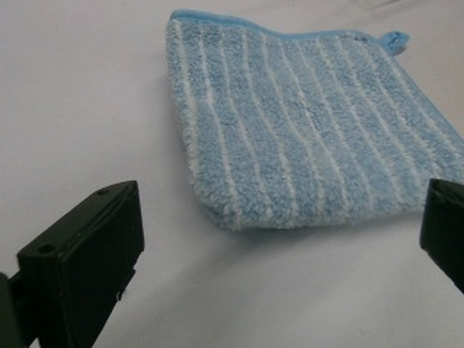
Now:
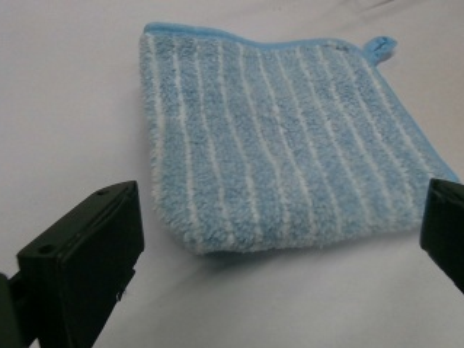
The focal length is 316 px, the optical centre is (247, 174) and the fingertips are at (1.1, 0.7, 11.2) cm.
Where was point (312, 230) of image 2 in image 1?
[345, 207]
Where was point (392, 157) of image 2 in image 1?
[417, 139]
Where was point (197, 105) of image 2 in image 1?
[223, 90]
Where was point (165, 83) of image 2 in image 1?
[192, 68]
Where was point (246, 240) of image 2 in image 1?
[283, 215]
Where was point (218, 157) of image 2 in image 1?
[250, 137]
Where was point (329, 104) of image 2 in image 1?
[351, 90]
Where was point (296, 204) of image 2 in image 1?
[329, 181]
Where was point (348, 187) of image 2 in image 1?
[377, 166]
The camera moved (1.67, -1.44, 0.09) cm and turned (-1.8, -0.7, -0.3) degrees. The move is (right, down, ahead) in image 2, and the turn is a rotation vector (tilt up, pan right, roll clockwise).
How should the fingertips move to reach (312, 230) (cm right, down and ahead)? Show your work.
In image 1: (345, 207)
Lens distortion: small
With the camera's turn undone = (345, 207) rotated by (1.8, 0.7, 0.3) degrees = (349, 198)
Shift in x = 349 - 312 = 37 px
Pixels from centre = 349 - 247 = 102 px
Depth = (focal length * move right - pixels from centre * move ahead) / shift = (316 * 1.67 - 102 * 0.09) / 37 = (527.72 - 9.18) / 37 = 518.54 / 37 = 14.0 cm
Right of the camera = (x - centre x) * depth / focal length = (312 - 247) * 14.0 / 316 = 2.9 cm
Down from the camera = (y - centre y) * depth / focal length = (230 - 174) * 14.0 / 316 = 2.5 cm
From the fingertips = (right, down, depth) - fingertips = (2.9, 2.5, 14.0) - (1.1, 0.7, 11.2) = (1.8, 1.8, 2.8) cm
Between the fingers? no
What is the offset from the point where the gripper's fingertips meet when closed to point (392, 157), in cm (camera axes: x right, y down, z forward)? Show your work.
In image 1: (417, 139)
Lens distortion: small
With the camera's turn undone = (417, 139) rotated by (1.8, 0.7, 0.3) degrees = (423, 130)
Shift in x = 423 - 392 = 31 px
Pixels from centre = 423 - 247 = 176 px
Depth = (focal length * move right - pixels from centre * move ahead) / shift = (316 * 1.67 - 176 * 0.09) / 31 = (527.72 - 15.84) / 31 = 511.88 / 31 = 16.5 cm
Right of the camera = (x - centre x) * depth / focal length = (392 - 247) * 16.5 / 316 = 7.6 cm
Down from the camera = (y - centre y) * depth / focal length = (157 - 174) * 16.5 / 316 = -0.9 cm
From the fingertips = (right, down, depth) - fingertips = (7.6, -0.9, 16.5) - (1.1, 0.7, 11.2) = (6.5, -1.6, 5.3) cm
Between the fingers? no
